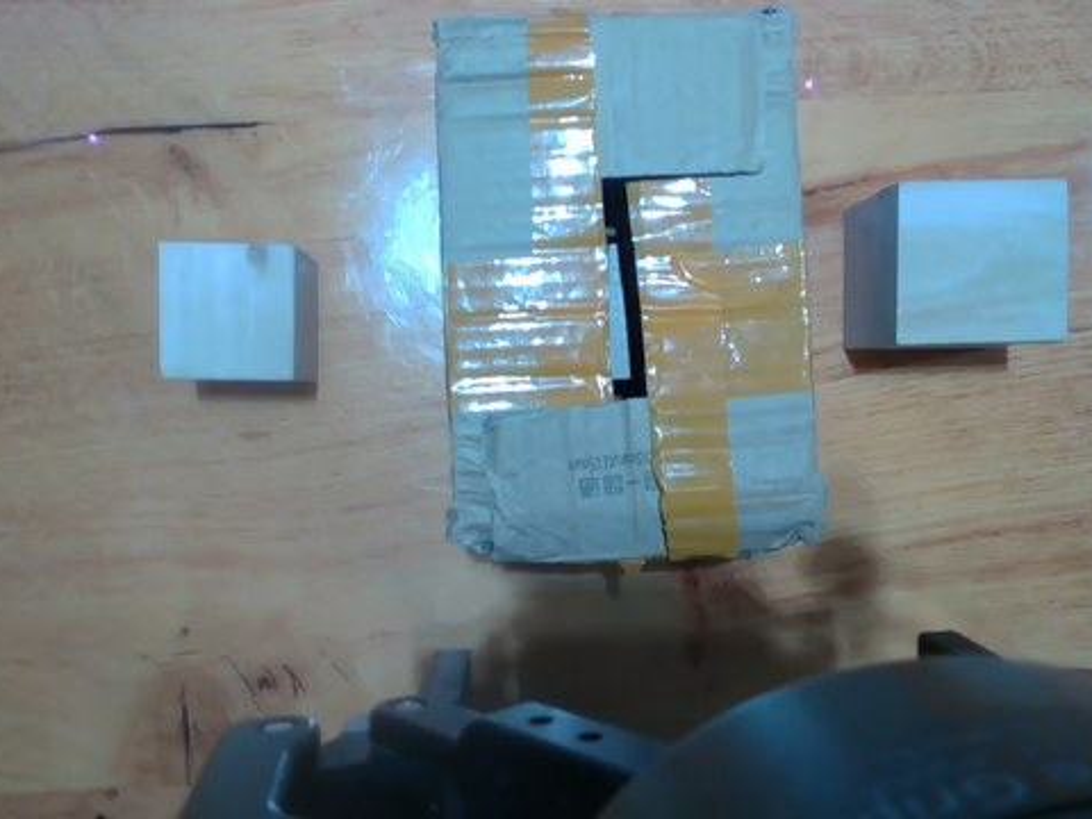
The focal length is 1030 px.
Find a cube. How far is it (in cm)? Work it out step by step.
Location: (956, 246)
Opposite edges: (956, 180), (956, 344)
Size in the image = 344 - 180 = 164 px
Real size: about 5.8 cm
Distance from the camera = focal length * real size / size in the image = 1030 * 5.8 / 164 = 36.4 cm
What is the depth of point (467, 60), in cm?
30.8
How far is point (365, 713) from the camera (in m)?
0.430
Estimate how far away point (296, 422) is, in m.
0.427
